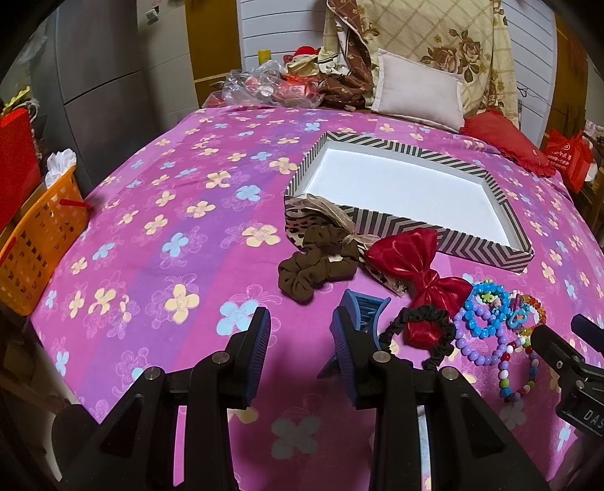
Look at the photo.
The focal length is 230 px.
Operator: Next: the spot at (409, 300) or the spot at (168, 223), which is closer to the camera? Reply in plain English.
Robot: From the camera's viewpoint, the closer of the spot at (409, 300) and the spot at (168, 223) is the spot at (409, 300).
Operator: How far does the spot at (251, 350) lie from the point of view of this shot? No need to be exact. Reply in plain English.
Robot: As far as I can tell, the spot at (251, 350) is 8 cm from the camera.
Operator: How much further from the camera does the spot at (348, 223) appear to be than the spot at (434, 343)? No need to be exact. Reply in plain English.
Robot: Relative to the camera, the spot at (348, 223) is deeper than the spot at (434, 343) by 6 cm.
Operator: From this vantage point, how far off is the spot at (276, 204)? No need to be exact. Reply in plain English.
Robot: The camera's distance to the spot at (276, 204) comes out to 30 cm.
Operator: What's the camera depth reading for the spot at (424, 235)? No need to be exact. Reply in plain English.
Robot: The distance between the lens and the spot at (424, 235) is 18 cm.
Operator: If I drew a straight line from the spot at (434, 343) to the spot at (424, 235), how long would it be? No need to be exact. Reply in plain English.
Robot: The direct distance between the spot at (434, 343) and the spot at (424, 235) works out to 9 cm.
